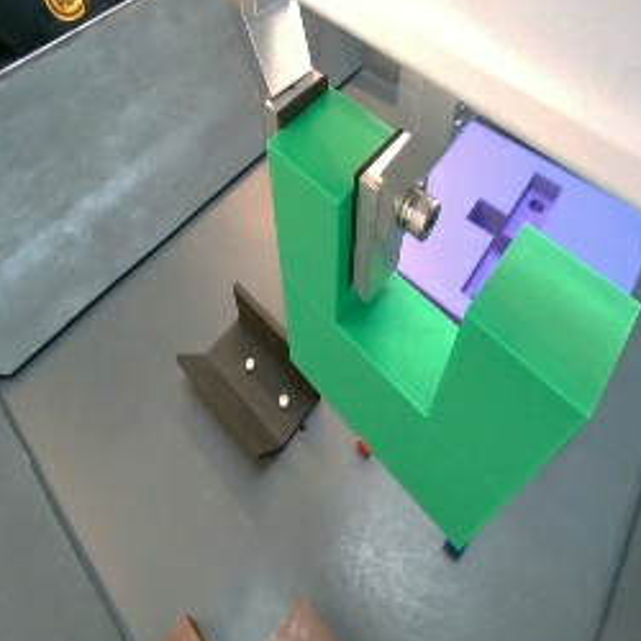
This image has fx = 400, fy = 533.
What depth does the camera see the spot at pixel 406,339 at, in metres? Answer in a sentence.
The camera sees the spot at pixel 406,339 at a depth of 0.148m.
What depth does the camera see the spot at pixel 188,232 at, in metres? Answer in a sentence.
The camera sees the spot at pixel 188,232 at a depth of 0.532m.
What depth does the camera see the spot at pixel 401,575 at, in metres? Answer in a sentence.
The camera sees the spot at pixel 401,575 at a depth of 0.342m.
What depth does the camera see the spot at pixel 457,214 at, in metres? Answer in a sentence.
The camera sees the spot at pixel 457,214 at a depth of 0.459m.
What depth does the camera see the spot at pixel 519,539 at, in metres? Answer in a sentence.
The camera sees the spot at pixel 519,539 at a depth of 0.354m.
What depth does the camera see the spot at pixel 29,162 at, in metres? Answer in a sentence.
The camera sees the spot at pixel 29,162 at a depth of 0.447m.
